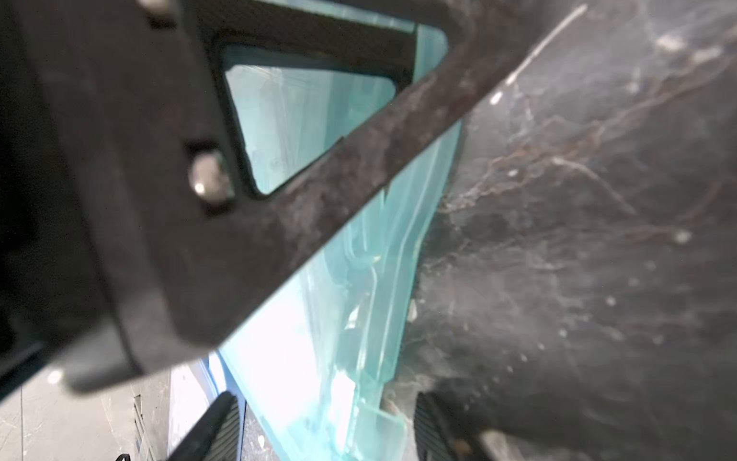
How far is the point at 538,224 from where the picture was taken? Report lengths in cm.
7.8 cm.
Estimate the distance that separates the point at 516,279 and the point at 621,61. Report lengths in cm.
4.5 cm.
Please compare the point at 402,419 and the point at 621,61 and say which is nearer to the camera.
The point at 621,61.
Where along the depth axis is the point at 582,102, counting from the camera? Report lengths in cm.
7.1 cm.
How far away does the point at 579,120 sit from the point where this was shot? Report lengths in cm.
7.2 cm.
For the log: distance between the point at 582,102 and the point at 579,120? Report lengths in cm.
0.3 cm.
